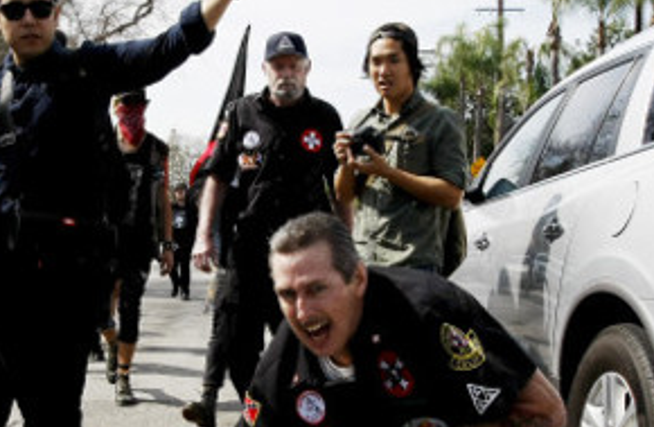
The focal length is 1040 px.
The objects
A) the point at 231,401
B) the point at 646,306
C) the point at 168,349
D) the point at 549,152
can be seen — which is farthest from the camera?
the point at 168,349

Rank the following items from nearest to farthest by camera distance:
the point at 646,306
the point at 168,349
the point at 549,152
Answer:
the point at 646,306 < the point at 549,152 < the point at 168,349

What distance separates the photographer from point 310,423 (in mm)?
2602

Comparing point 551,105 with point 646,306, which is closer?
point 646,306

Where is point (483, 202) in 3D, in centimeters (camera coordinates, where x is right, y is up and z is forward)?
(72, 5, 500)

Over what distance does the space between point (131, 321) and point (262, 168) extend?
7.30ft

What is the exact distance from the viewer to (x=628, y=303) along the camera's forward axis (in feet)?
10.2

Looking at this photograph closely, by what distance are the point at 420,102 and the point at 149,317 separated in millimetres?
8317

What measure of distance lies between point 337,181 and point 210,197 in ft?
2.29

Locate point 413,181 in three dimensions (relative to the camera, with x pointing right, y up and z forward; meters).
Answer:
(0.34, 0.12, 4.26)

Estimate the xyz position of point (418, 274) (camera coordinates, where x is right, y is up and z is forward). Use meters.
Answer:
(0.23, -0.16, 2.72)

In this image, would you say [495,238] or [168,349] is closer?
[495,238]

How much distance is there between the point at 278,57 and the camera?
4.74m

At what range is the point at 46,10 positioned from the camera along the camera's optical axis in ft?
10.5

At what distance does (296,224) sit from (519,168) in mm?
2440

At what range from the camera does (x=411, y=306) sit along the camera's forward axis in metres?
2.60

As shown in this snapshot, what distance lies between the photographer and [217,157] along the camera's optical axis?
4.91 meters

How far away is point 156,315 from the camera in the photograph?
12.6m

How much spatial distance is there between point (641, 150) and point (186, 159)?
7103 centimetres

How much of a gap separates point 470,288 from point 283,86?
128 centimetres

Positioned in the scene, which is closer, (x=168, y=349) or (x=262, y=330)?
(x=262, y=330)

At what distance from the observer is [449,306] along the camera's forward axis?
2.60 m

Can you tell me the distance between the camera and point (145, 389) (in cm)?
699
